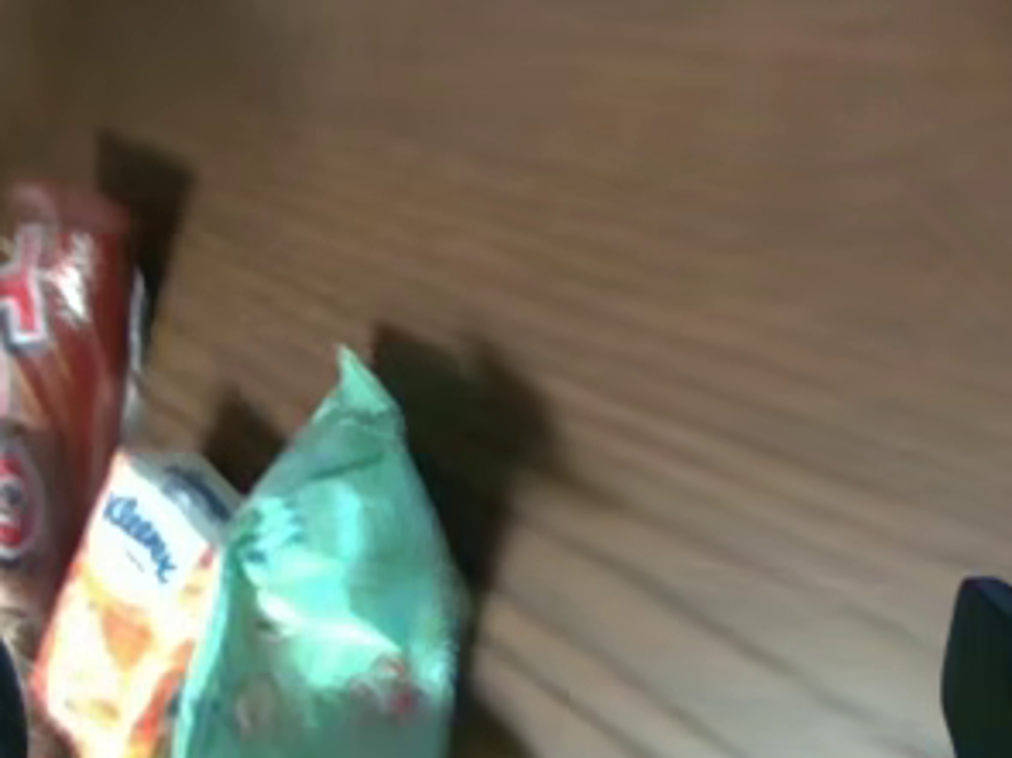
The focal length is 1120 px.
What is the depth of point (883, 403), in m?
0.185
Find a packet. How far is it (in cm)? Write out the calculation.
Location: (327, 663)
Edges: (207, 624), (455, 659)
Apparent size = sqrt((455 - 207)**2 + (659 - 624)**2) = 250 px
True size ~ 5.2 cm
Depth = focal length * true size / apparent size = 1120 * 5.2 / 250 = 23.3 cm
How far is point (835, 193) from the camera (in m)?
0.192
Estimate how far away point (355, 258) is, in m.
0.263
